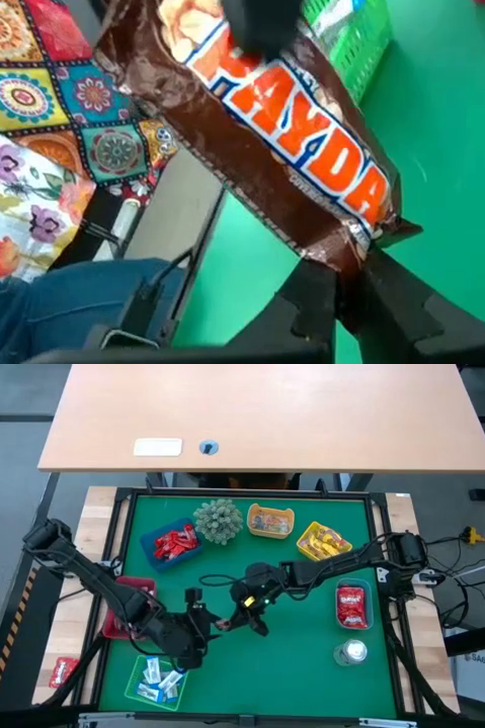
the surface at 456,164 observed depth: 9.3 inches
the surface at 234,259 observed depth: 12.9 inches
the surface at 263,323 observed depth: 2.4 inches
the surface at 317,187 observed depth: 3.4 inches
the surface at 465,223 observed depth: 8.4 inches
the surface at 132,261 observed depth: 28.8 inches
